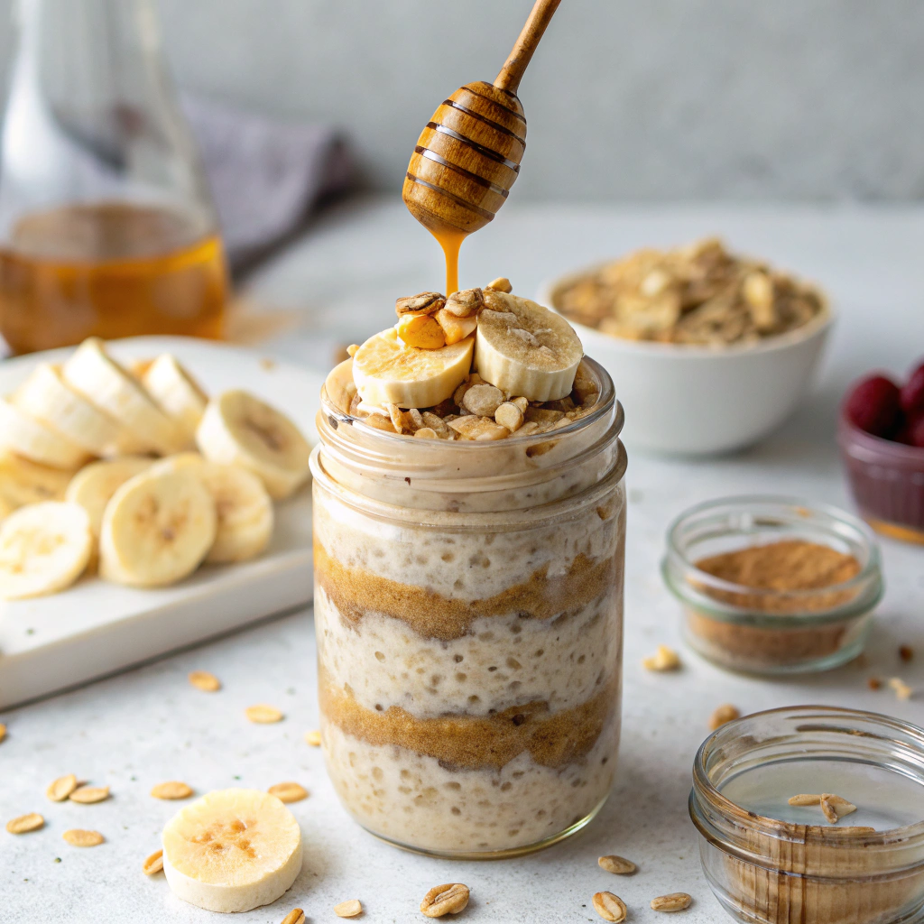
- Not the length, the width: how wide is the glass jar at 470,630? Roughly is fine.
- 74 millimetres.
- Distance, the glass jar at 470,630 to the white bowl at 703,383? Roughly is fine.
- 220 millimetres.
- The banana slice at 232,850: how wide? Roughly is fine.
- 34 millimetres.
